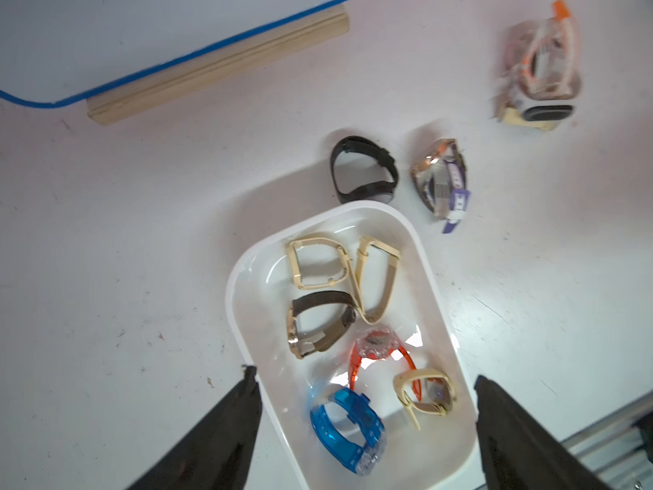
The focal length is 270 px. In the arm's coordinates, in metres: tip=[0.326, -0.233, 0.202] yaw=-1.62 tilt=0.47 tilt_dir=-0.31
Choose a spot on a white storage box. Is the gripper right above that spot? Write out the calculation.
White storage box: at (424, 455)
Spot straight below the gripper: (342, 293)
Offset right in the picture ≈ 0.078 m
Offset up in the picture ≈ -0.150 m
Picture right, in the arm's axes = (cos(yaw), sin(yaw)) = (cos(-1.62), sin(-1.62)) = (-0.049, -0.999)
Picture up, in the arm's axes = (-sin(yaw), cos(yaw)) = (0.999, -0.049)
Move = offset right * picture right + offset up * picture up = 0.078 * (-0.049, -0.999) + (-0.150) * (0.999, -0.049) = (-0.154, -0.071) m
New position = tip + move = (0.326, -0.233) + (-0.154, -0.071) = (0.172, -0.304) m
Length of the move = sqrt((-0.154)^2 + (-0.071)^2) = 0.170 m
Lined up (within 0.02 m)? 0.170 >= 0.02, so no
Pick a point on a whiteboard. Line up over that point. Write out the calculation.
Whiteboard: at (54, 52)
Spot straight below the gripper: (342, 293)
Offset right in the picture ≈ -0.187 m
Offset up in the picture ≈ 0.164 m
Picture right, in the arm's axes = (cos(yaw), sin(yaw)) = (cos(-1.62), sin(-1.62)) = (-0.049, -0.999)
Picture up, in the arm's axes = (-sin(yaw), cos(yaw)) = (0.999, -0.049)
Move = offset right * picture right + offset up * picture up = -0.187 * (-0.049, -0.999) + 0.164 * (0.999, -0.049) = (0.173, 0.179) m
New position = tip + move = (0.326, -0.233) + (0.173, 0.179) = (0.499, -0.054) m
Length of the move = sqrt(0.173^2 + 0.179^2) = 0.249 m
Lined up before the move (within 0.02 m)? 0.249 >= 0.02, so no
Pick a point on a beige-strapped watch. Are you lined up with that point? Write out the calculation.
Beige-strapped watch: at (443, 393)
Spot straight below the gripper: (342, 293)
Offset right in the picture ≈ 0.103 m
Offset up in the picture ≈ -0.101 m
Picture right, in the arm's axes = (cos(yaw), sin(yaw)) = (cos(-1.62), sin(-1.62)) = (-0.049, -0.999)
Picture up, in the arm's axes = (-sin(yaw), cos(yaw)) = (0.999, -0.049)
Move = offset right * picture right + offset up * picture up = 0.103 * (-0.049, -0.999) + (-0.101) * (0.999, -0.049) = (-0.106, -0.098) m
New position = tip + move = (0.326, -0.233) + (-0.106, -0.098) = (0.220, -0.331) m
Length of the move = sqrt((-0.106)^2 + (-0.098)^2) = 0.144 m
Lined up (within 0.02 m)? 0.144 >= 0.02, so no
